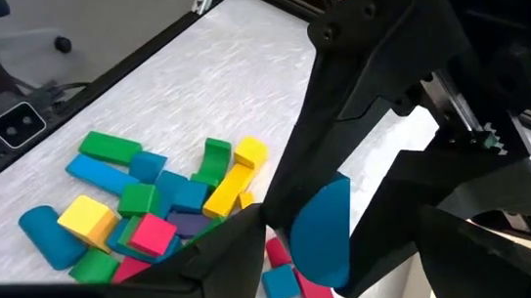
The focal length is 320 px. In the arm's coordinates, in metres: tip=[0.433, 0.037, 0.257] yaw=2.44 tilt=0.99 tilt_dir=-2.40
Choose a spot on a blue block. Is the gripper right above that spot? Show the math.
Blue block: pixel (322, 230)
Where the gripper would land: (337, 220)
Gap right in the image ~ -0.008 m
Gap up in the image ~ -0.008 m
Image right, in the arm's axes = (cos(yaw), sin(yaw)) = (cos(2.44), sin(2.44)) = (-0.764, 0.645)
Image up, in the arm's axes = (-sin(yaw), cos(yaw)) = (-0.645, -0.764)
Move = gap right * image right + gap up * image up = -0.008 * (-0.764, 0.645) + (-0.008) * (-0.645, -0.764) = (0.011, 0.001) m
New position = tip + move = (0.433, 0.037) + (0.011, 0.001) = (0.444, 0.038) m
Length of the move = sqrt(0.011**2 + 0.001**2) = 0.011 m
Lined up (within 0.02 m)? 0.011 < 0.02, so yes
